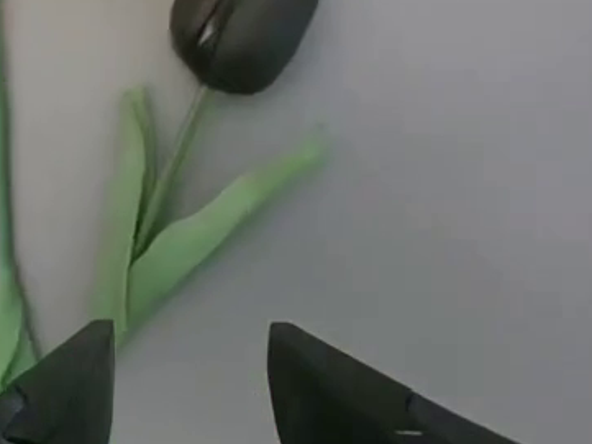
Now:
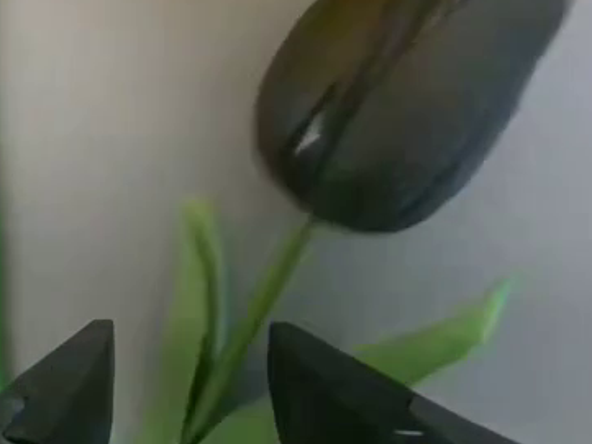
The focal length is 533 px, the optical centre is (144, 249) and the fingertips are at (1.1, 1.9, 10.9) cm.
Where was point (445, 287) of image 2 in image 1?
[290, 133]
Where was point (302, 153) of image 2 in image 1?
[203, 44]
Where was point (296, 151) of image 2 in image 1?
[199, 43]
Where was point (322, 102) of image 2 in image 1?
[214, 9]
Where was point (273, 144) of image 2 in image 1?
[184, 41]
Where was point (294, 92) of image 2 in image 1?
[197, 2]
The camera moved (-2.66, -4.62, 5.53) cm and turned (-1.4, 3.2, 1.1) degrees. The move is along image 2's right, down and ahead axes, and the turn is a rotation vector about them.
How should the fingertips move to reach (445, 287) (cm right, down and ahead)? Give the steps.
Same point in image 1: (290, 133)
Lens distortion: small
Without the rotation = (290, 133) rotated by (1.4, -3.2, -1.1) degrees = (257, 118)
Parallax in x = 257 - 445 = -188 px
Pixels from centre = 257 - 144 = 113 px
Depth = (focal length * move right - pixels from centre * move ahead) / parallax = (533 * (-2.66) - 113 * 5.53) / (-188) = (-1417.78 - 624.89) / (-188) = -2042.67 / (-188) = 10.9 cm
Right of the camera = (x - centre x) * depth / focal length = (445 - 144) * 10.9 / 533 = 6.2 cm
Down from the camera = (y - centre y) * depth / focal length = (287 - 249) * 10.9 / 533 = 0.8 cm
Offset = (right, down, depth) - fingertips = (6.2, 0.8, 10.9) - (1.1, 1.9, 10.9) = (5.1, -1.1, 0.0) cm
Is that point where the fingertips would close? no
